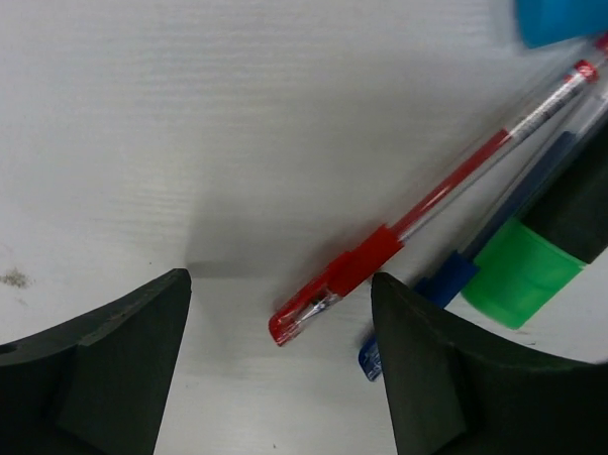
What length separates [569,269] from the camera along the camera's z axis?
12.7cm

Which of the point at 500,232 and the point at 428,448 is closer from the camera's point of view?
the point at 428,448

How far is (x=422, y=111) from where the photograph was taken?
0.400 ft

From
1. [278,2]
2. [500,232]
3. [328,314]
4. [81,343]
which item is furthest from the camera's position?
[328,314]

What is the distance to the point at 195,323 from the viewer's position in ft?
0.541

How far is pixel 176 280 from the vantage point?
0.432 feet

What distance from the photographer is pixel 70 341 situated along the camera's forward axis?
0.258ft

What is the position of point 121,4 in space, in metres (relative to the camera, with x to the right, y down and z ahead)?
(-0.052, -0.064, 0.112)

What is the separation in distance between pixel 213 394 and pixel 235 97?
0.138 meters

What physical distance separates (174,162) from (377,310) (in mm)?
86

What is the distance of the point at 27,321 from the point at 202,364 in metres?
0.080

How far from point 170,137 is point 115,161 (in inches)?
0.88

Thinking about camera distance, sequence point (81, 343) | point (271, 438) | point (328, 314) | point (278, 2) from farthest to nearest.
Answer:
point (271, 438)
point (328, 314)
point (278, 2)
point (81, 343)

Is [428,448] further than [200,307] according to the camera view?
No

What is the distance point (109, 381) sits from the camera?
0.275 feet

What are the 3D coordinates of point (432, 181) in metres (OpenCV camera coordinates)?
(0.043, -0.015, 0.132)

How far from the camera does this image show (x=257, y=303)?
159mm

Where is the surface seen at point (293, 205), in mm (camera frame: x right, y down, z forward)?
(-4, -8, 138)

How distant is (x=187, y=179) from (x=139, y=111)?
0.086 feet

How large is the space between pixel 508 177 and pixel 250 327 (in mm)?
112

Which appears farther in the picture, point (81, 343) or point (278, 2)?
point (278, 2)

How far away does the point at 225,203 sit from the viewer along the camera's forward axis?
0.455ft

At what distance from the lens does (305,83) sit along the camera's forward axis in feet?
0.392
